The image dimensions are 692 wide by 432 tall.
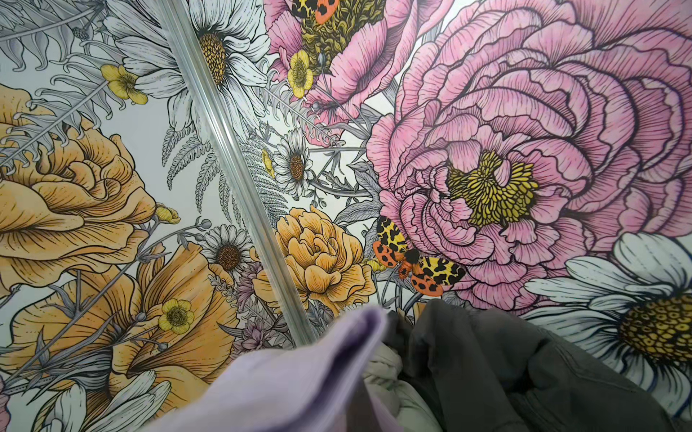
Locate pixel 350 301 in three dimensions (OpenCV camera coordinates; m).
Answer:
(0.023, 0.152, 0.539)

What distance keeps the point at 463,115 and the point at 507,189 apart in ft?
0.329

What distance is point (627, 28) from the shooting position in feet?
0.678

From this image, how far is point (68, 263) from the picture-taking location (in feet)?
1.206

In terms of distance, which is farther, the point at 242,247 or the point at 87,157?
the point at 242,247

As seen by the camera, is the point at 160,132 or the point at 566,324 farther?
the point at 160,132

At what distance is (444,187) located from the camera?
33.8 cm

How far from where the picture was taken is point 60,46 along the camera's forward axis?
38.5 centimetres

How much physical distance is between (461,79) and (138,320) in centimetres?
60.1

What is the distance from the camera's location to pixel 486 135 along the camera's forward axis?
0.289 metres

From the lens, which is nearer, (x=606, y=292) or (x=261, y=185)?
(x=606, y=292)

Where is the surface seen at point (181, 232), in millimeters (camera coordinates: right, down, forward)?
(-317, 9, 484)

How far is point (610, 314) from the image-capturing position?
10.87 inches

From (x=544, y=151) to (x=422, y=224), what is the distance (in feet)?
0.541

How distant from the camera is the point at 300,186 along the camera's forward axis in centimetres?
50.3

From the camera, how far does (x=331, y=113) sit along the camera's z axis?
1.315ft

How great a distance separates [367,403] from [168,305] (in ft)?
1.574
